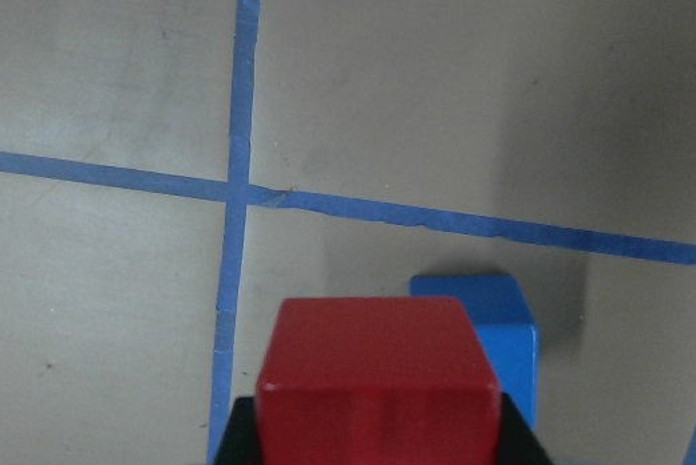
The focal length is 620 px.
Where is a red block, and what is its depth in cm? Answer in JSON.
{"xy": [379, 390], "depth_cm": 12.6}
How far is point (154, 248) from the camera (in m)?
0.302
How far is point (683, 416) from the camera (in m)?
0.298
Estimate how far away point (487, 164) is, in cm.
27.3
